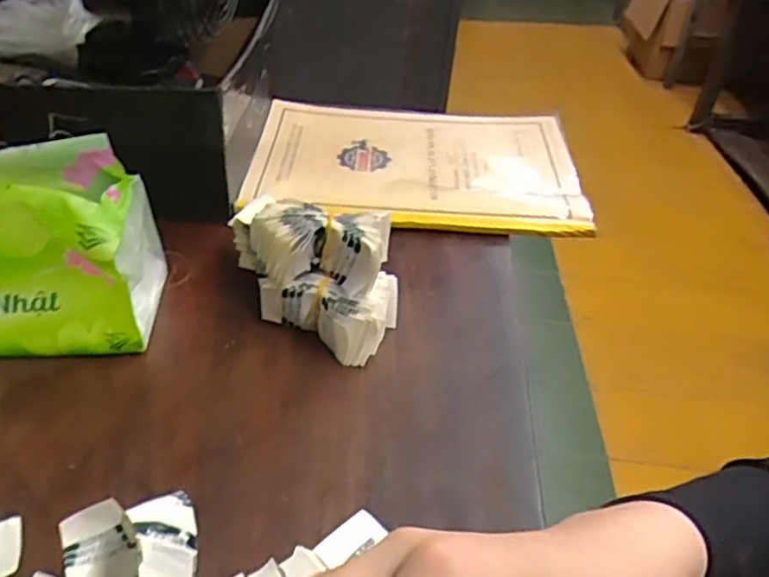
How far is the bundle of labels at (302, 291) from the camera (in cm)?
44.9
